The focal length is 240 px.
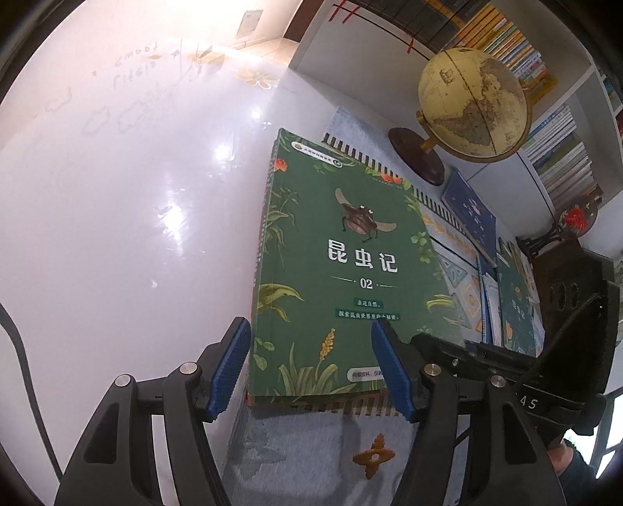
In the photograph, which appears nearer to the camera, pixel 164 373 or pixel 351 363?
pixel 164 373

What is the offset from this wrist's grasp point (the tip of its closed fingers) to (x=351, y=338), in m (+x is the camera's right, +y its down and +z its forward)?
(0.028, 0.017, 0.017)

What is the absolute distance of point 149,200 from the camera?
5.95 inches

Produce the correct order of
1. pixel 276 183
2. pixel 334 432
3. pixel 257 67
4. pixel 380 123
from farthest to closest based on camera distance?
1. pixel 380 123
2. pixel 257 67
3. pixel 276 183
4. pixel 334 432

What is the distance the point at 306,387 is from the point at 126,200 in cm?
18.5

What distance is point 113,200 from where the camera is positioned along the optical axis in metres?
0.136

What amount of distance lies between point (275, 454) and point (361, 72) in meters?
0.545

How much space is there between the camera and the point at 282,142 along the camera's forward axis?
201mm

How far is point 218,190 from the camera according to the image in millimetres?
181

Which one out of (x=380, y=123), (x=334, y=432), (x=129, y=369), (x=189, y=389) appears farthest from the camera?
(x=380, y=123)

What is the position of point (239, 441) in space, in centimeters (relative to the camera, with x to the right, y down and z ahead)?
(-4.3, 11.2, 11.1)

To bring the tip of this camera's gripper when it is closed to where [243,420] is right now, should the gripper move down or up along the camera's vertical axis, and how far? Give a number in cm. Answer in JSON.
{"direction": "down", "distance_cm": 6.4}

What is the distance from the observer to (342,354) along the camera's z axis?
0.141 meters

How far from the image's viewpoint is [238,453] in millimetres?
107

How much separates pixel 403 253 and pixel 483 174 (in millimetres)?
481

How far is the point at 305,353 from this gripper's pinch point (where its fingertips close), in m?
0.020

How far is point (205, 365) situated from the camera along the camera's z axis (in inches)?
2.91

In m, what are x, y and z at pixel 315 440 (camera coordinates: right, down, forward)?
(0.005, 0.124, 0.129)

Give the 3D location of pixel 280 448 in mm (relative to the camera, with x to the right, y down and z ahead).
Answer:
(-18, 122, 118)

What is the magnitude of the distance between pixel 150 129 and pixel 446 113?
0.366 meters

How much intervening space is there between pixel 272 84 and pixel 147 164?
25.2 cm

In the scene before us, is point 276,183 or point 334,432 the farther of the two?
point 276,183

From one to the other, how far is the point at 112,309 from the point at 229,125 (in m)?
0.212

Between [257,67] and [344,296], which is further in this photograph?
[257,67]

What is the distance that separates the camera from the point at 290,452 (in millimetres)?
119

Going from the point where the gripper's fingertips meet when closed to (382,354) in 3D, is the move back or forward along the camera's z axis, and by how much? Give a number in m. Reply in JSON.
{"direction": "back", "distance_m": 0.037}

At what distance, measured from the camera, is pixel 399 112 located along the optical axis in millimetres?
397
